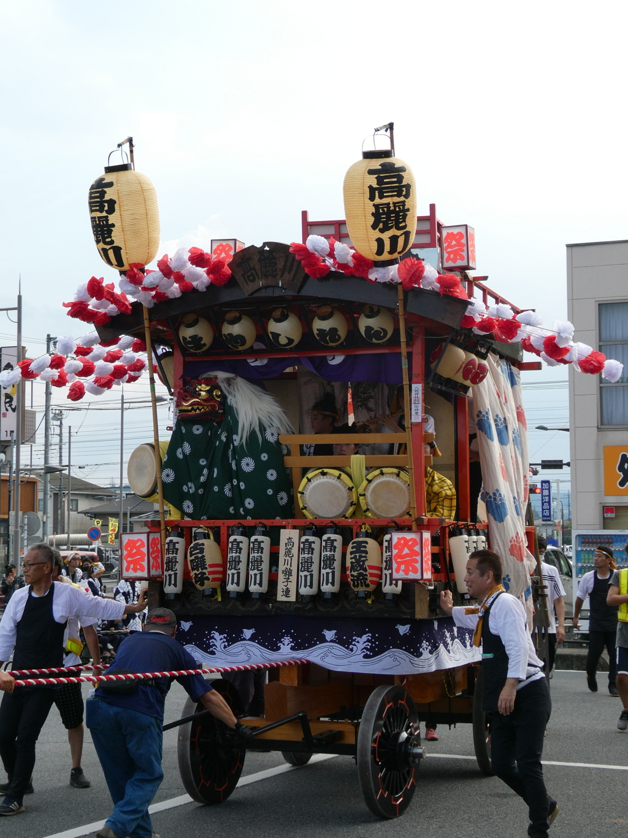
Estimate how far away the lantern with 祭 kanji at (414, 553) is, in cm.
662.9
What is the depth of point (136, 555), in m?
7.418
